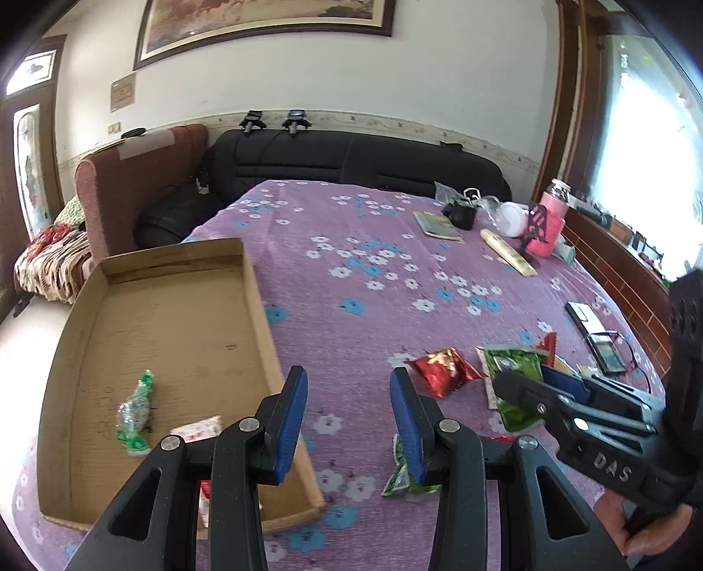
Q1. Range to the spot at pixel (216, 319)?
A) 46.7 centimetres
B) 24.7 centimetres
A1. B)

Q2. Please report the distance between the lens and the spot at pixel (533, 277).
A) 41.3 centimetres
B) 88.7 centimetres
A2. A)

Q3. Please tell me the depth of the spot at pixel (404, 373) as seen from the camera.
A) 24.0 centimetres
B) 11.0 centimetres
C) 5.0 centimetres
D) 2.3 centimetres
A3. B)

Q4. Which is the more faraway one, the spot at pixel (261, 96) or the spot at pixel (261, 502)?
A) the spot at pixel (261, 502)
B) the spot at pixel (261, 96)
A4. B)

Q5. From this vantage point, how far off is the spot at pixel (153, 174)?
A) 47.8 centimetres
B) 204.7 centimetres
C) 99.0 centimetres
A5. C)

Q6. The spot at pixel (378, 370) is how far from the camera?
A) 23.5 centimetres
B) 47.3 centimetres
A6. A)

